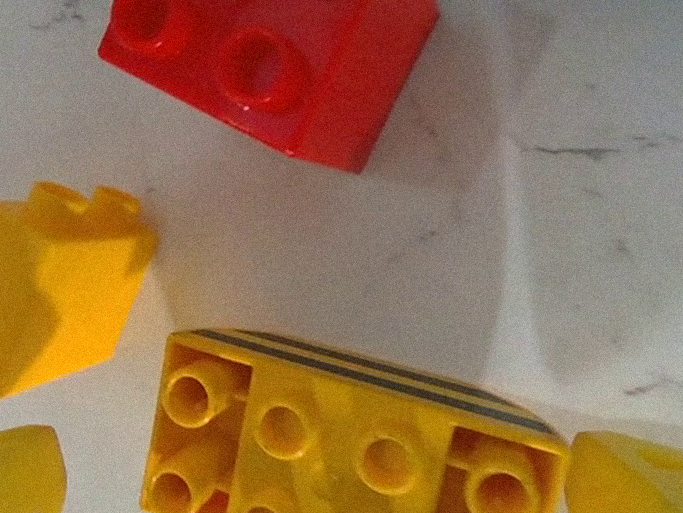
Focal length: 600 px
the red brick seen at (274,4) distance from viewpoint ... 0.069 m
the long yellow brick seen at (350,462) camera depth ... 0.091 m
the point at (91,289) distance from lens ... 0.103 m
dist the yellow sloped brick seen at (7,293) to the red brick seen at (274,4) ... 0.061 m
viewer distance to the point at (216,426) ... 0.101 m
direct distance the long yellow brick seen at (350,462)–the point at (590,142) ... 0.063 m
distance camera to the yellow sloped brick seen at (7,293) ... 0.091 m
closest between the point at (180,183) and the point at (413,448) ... the point at (413,448)
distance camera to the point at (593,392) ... 0.101 m
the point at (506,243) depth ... 0.103 m
